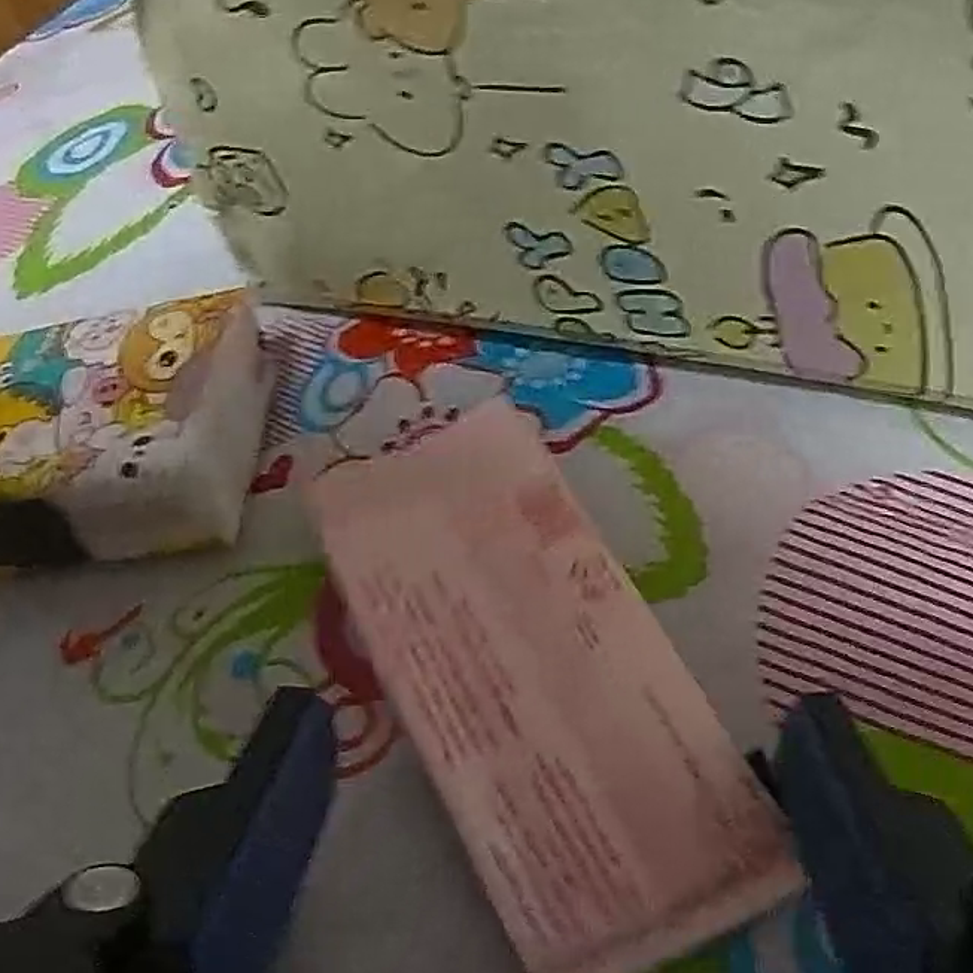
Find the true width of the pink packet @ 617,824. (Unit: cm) The estimated width of the pink packet @ 617,824 is 3.8cm.
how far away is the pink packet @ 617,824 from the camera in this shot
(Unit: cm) In this image, the depth of the pink packet @ 617,824 is roughly 11.2cm.
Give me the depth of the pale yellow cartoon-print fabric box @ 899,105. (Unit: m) Along the camera's viewing axis, the pale yellow cartoon-print fabric box @ 899,105 is 0.114m out.
